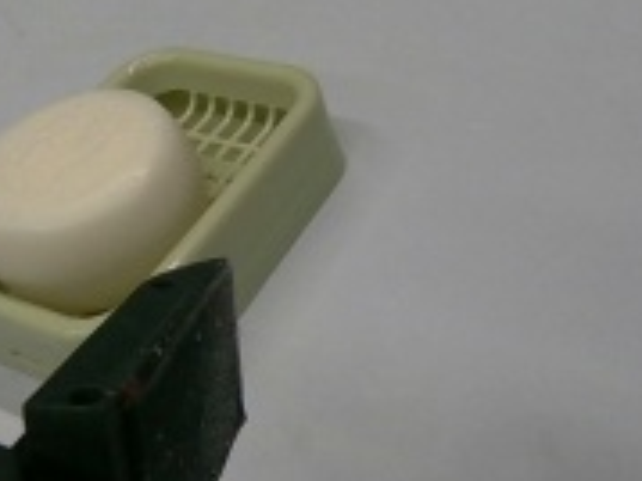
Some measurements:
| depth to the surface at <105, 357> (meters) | 0.079 |
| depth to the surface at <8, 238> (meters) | 0.216 |
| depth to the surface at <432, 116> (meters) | 0.287 |
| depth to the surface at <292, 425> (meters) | 0.211 |
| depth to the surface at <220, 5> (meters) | 0.378 |
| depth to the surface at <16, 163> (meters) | 0.229 |
